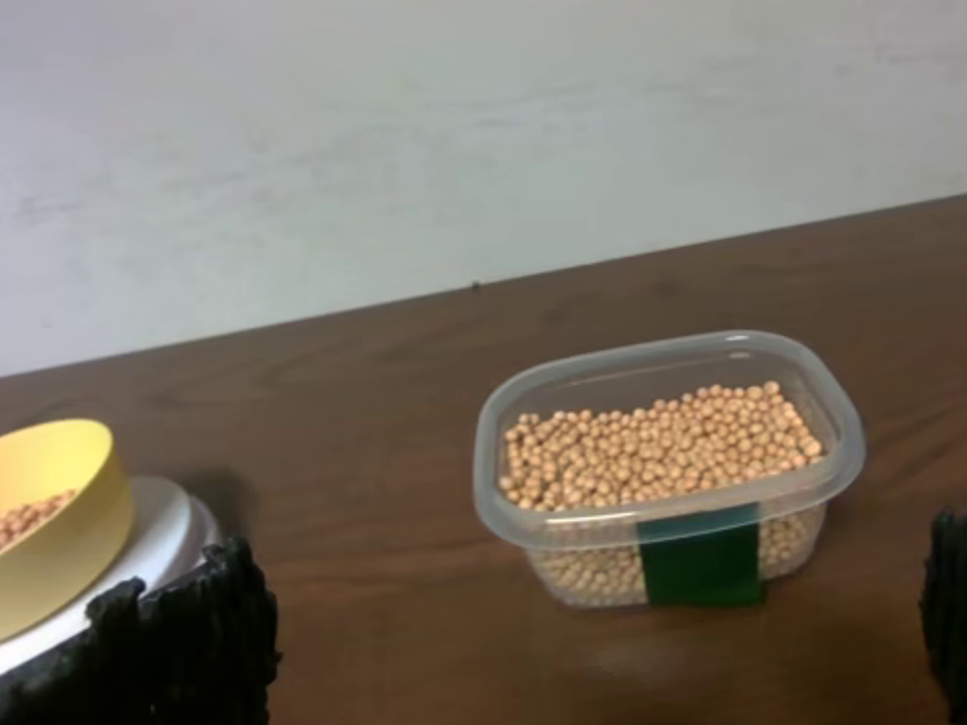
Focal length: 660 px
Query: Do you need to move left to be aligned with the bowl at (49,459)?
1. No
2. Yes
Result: 2
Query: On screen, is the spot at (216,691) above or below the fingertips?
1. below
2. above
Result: 1
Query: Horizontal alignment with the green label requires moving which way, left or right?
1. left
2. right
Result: 2
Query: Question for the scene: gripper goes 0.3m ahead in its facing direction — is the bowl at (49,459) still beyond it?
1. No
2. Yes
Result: 1
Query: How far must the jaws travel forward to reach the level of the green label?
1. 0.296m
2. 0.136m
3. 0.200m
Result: 2
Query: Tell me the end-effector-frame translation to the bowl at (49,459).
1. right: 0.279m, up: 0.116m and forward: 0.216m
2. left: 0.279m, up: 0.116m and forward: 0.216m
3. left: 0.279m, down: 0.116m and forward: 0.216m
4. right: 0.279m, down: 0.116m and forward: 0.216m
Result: 3
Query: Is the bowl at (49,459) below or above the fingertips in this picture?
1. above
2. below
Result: 1
